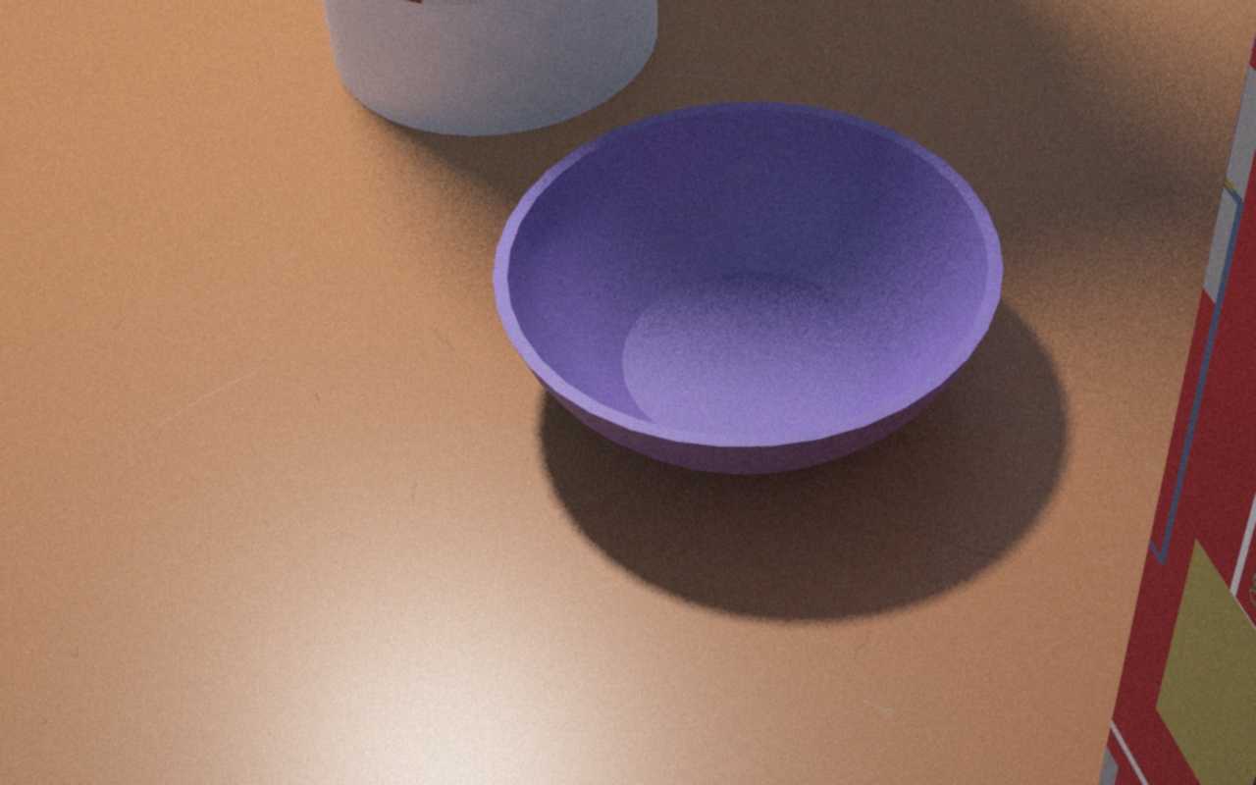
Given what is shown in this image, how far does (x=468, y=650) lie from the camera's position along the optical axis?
1.250ft

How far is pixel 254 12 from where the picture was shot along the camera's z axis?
53.7cm

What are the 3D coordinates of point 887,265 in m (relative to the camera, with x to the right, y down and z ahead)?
(0.058, -0.029, 0.433)

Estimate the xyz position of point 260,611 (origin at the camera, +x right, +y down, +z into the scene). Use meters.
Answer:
(-0.074, 0.044, 0.391)

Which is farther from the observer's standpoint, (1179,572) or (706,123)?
(706,123)

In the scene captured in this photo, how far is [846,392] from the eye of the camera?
1.370ft

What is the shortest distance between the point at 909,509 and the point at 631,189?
0.329 ft

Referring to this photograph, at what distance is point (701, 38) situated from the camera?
1.693ft

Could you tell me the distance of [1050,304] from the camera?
0.44m

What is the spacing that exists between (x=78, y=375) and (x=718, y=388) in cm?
14.7

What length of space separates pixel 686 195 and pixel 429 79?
0.08 m

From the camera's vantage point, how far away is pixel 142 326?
452 millimetres

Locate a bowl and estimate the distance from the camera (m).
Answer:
[748,284], 0.443 m

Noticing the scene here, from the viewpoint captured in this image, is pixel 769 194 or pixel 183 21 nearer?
pixel 769 194

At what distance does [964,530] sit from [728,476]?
5.0cm

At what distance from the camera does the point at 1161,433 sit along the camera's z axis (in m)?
0.41

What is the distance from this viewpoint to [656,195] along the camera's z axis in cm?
44.4

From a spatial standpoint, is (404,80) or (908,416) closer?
(908,416)
